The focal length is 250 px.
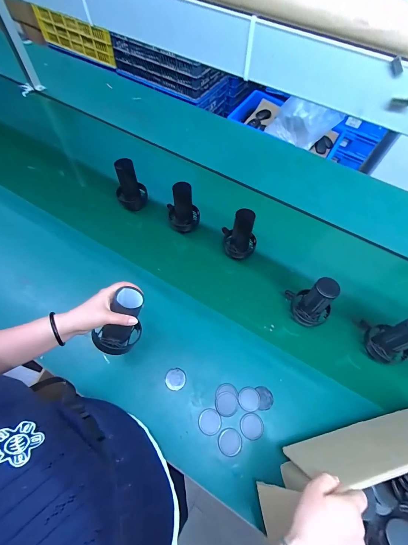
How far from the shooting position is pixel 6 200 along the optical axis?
0.83 metres

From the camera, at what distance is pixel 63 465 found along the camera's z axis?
0.21 metres

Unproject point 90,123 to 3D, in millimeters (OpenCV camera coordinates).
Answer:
(-509, -668, 1129)

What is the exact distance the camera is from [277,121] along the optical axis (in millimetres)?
1461

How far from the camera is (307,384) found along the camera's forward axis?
630mm

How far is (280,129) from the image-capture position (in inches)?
57.97

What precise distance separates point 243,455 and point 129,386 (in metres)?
0.30

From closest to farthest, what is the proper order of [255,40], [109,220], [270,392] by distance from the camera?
[255,40]
[270,392]
[109,220]

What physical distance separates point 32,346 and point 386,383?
91.2 centimetres

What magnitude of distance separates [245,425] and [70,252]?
2.310 ft

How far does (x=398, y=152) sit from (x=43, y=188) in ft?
6.69

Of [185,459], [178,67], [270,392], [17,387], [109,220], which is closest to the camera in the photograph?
[17,387]

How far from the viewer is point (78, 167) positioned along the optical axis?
101.8 centimetres

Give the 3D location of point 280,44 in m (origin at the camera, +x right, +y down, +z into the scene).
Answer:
(0.061, -0.182, 0.201)

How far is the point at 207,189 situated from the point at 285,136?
0.79 metres

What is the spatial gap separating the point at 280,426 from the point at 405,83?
631 mm

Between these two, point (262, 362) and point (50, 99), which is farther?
point (50, 99)

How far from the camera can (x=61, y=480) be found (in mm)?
205

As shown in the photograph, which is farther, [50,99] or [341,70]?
[50,99]

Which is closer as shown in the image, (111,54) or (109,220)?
(109,220)

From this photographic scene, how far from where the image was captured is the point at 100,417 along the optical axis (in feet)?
1.23

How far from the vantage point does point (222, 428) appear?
565mm

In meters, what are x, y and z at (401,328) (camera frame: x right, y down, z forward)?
(0.452, 0.130, 0.575)
